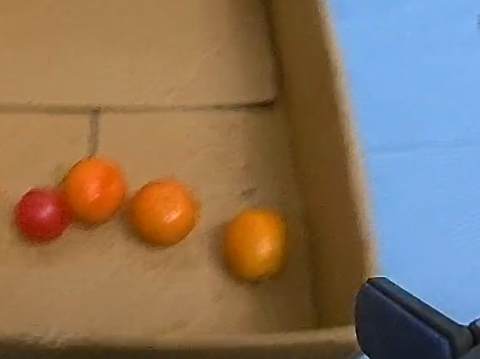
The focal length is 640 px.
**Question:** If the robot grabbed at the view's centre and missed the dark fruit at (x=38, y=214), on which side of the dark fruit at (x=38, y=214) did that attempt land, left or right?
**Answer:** Right

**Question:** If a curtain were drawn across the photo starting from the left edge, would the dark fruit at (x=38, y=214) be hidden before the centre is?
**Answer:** Yes

